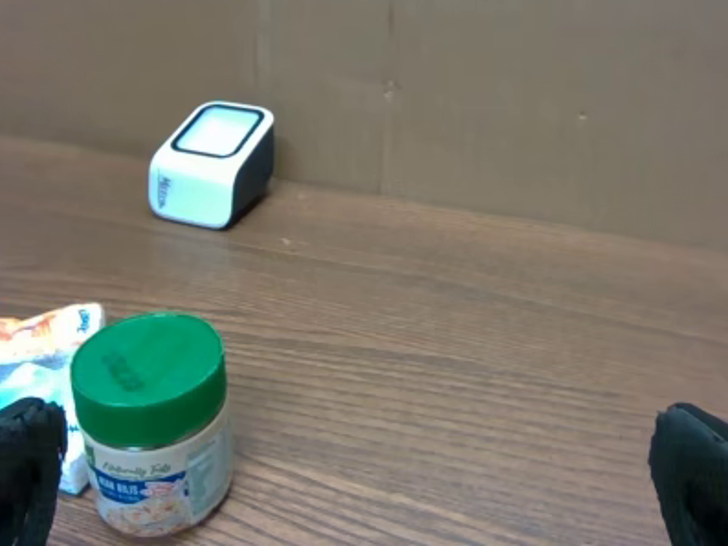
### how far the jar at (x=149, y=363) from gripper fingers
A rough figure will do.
194 millimeters.

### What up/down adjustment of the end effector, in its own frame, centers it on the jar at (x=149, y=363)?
Down 97 millimeters.

